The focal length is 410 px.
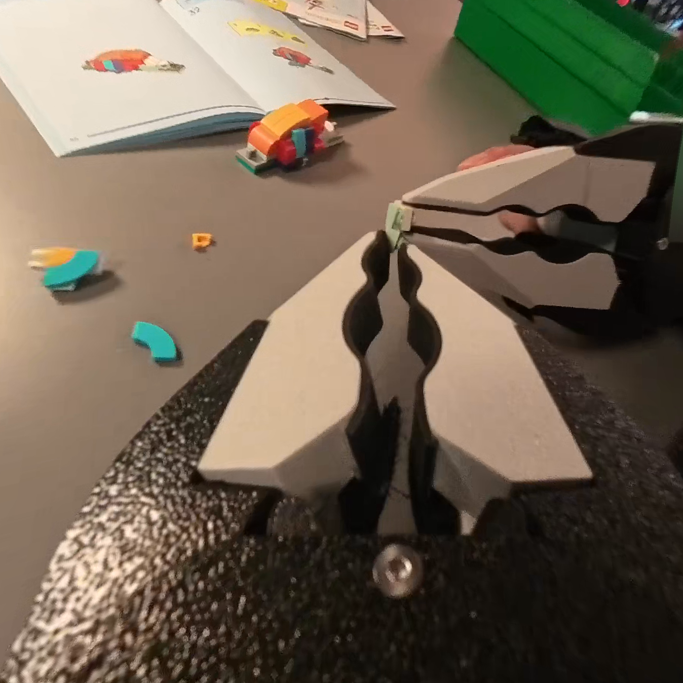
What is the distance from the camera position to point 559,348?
0.731ft

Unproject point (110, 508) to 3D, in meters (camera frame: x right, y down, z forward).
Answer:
(-0.032, 0.023, 0.068)

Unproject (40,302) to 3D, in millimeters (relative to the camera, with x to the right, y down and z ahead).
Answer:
(-112, -18, 171)

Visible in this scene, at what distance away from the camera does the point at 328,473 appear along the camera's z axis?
73 mm

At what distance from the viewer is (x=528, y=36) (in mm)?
396

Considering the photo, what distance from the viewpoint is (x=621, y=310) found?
0.170 m

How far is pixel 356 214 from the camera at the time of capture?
0.243 metres

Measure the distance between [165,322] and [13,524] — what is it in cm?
7.5

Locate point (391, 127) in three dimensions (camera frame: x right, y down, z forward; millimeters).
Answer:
(43, -179, 311)

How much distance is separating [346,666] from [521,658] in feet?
0.060

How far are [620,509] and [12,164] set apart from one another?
26.4 cm

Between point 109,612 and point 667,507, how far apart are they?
0.248 feet

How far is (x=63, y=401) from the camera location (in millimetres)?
156

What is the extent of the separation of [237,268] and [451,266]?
0.105 m

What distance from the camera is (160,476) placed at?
7.1 centimetres

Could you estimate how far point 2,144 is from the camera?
0.679ft

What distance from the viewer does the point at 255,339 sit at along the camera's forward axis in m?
0.094
